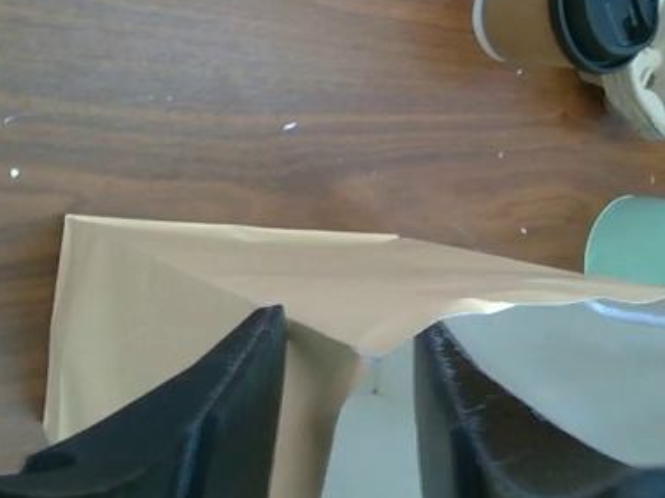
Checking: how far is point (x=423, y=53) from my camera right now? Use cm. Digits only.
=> 45.3
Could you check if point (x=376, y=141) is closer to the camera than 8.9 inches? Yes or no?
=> no
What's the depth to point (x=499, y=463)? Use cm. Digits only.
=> 6.9
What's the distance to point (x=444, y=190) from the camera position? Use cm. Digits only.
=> 47.9
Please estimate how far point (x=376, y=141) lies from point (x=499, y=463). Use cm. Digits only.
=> 38.7
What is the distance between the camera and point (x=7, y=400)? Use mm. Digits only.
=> 361
